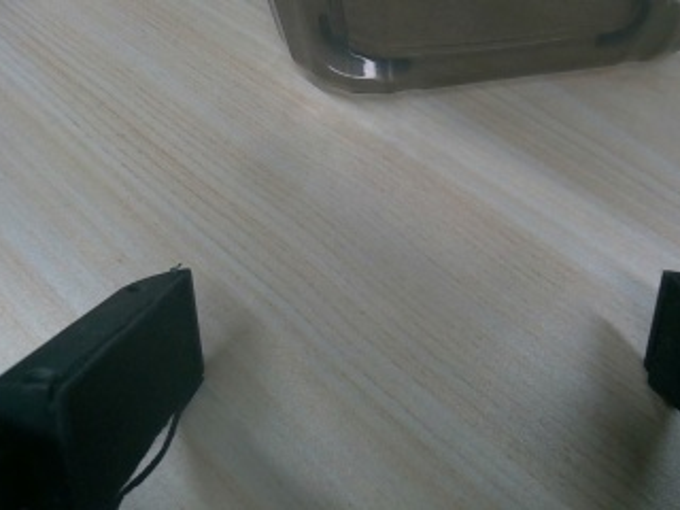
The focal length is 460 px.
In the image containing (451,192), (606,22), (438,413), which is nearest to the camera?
(438,413)

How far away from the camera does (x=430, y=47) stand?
0.452 feet

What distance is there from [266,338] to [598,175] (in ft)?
0.304

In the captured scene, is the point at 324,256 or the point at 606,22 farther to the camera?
the point at 606,22

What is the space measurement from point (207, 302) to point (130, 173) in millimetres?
44

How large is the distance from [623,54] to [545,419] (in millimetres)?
112

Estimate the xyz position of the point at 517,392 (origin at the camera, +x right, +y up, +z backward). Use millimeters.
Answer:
(37, -29, -93)

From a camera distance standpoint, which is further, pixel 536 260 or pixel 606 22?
pixel 606 22

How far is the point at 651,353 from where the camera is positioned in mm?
91

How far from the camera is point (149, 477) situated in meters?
0.093

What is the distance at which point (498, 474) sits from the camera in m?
0.087

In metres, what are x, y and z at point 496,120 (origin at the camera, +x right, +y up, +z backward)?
(0.044, 0.038, -0.125)

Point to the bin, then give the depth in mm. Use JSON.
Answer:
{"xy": [485, 37], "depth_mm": 139}

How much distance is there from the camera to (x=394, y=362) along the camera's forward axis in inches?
3.87

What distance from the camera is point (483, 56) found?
13.5 centimetres

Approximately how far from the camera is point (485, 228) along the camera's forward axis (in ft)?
0.363

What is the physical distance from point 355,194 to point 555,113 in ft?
0.203

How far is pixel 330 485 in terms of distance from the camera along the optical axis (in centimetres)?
8.9
